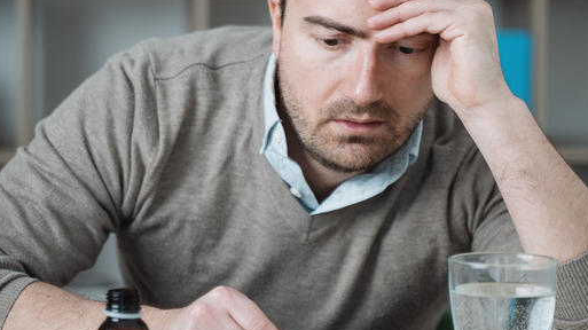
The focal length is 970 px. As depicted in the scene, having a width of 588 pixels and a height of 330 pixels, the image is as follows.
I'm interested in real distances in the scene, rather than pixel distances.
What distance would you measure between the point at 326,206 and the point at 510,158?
1.12 feet

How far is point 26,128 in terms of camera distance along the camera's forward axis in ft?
9.83

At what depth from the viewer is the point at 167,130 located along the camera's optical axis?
5.10 ft

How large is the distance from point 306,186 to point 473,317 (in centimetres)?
63

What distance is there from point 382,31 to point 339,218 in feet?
1.11

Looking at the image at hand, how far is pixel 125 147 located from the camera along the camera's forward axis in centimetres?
153

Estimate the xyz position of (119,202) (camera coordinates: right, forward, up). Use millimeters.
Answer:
(-276, 1553, -59)

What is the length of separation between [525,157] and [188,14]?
2131 mm

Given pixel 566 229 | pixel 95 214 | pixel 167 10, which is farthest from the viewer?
pixel 167 10

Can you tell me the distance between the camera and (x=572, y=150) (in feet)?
10.1

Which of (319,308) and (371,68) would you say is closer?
(371,68)

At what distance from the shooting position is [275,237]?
1.55 metres

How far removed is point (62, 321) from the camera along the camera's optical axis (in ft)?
3.92

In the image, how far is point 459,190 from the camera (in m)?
1.57

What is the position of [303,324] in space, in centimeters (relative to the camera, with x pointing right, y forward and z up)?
(2, 159, -26)

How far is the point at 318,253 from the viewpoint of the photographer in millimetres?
1560

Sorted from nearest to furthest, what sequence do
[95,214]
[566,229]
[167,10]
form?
1. [566,229]
2. [95,214]
3. [167,10]

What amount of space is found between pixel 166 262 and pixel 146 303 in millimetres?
167

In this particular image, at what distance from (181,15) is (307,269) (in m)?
1.88

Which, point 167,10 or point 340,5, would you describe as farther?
point 167,10

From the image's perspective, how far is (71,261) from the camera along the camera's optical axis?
1.47 meters

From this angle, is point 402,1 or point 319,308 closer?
point 402,1

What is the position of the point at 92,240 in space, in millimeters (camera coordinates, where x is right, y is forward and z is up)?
(-310, 1510, -116)
